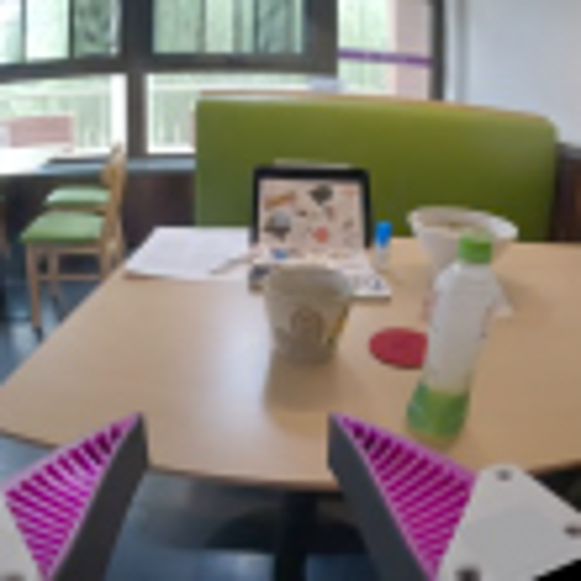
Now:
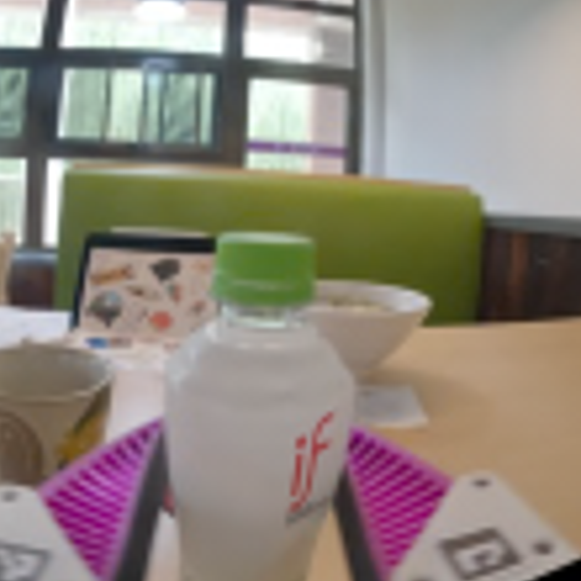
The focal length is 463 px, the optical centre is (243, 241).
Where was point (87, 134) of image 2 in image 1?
[183, 48]
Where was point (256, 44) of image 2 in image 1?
out of view
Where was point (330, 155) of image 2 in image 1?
[416, 65]
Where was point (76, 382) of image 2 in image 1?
[319, 289]
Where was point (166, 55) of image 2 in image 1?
out of view
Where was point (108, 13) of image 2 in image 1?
out of view
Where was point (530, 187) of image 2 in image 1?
out of view
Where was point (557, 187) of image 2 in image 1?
out of view
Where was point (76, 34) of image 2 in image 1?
out of view
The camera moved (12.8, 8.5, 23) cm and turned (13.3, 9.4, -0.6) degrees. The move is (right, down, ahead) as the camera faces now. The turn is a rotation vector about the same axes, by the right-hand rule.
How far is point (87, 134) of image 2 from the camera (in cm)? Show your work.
Match in image 1: (183, 48)
Lens distortion: too large to triangulate
Depth ~ 300.9 cm
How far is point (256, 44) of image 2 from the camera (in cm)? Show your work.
Match in image 1: out of view, so can't triangulate
Depth ~ 318.0 cm
